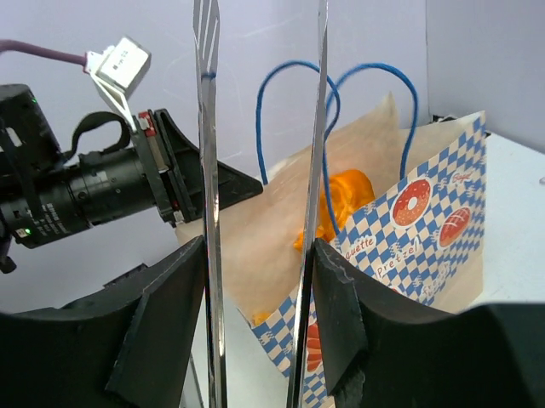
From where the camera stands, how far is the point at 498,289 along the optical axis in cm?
45.1

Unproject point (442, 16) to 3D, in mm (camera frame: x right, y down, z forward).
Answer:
(322, -366, 627)

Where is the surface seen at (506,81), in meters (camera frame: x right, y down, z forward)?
(0.414, -0.227, 0.585)

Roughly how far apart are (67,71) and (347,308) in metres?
0.542

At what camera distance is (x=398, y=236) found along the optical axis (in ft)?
0.976

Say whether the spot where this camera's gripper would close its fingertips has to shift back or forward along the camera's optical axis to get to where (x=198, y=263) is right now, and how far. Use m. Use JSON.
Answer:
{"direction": "back", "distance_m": 0.019}

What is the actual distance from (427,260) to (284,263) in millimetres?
154

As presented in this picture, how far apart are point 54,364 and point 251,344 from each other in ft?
1.626

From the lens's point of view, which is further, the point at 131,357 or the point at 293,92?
the point at 293,92

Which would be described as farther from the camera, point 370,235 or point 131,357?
point 370,235

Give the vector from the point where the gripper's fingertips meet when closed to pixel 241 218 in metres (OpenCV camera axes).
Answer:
(-0.027, -0.006, 0.201)

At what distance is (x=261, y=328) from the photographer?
22.0cm

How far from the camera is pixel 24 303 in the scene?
0.649 m

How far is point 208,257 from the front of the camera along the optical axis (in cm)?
13.7

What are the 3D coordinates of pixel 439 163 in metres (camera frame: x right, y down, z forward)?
(0.148, -0.040, 0.294)

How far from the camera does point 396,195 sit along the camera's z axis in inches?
11.00

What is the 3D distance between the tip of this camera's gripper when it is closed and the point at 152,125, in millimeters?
172

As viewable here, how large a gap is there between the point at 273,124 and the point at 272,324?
0.488 m

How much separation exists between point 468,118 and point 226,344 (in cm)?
44.9

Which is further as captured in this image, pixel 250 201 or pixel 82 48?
pixel 82 48

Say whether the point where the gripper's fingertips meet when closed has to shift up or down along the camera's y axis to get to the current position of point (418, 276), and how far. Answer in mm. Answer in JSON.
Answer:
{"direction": "down", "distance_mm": 51}

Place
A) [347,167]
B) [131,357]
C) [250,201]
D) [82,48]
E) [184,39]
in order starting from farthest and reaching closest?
[184,39] > [82,48] > [347,167] > [250,201] > [131,357]

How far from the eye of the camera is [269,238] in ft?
1.235

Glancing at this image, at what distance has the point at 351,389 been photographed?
0.077 metres

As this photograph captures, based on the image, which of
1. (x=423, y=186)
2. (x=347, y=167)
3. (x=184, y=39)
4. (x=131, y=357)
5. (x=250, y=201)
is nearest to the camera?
(x=131, y=357)

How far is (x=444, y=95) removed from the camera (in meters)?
0.725

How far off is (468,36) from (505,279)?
439mm
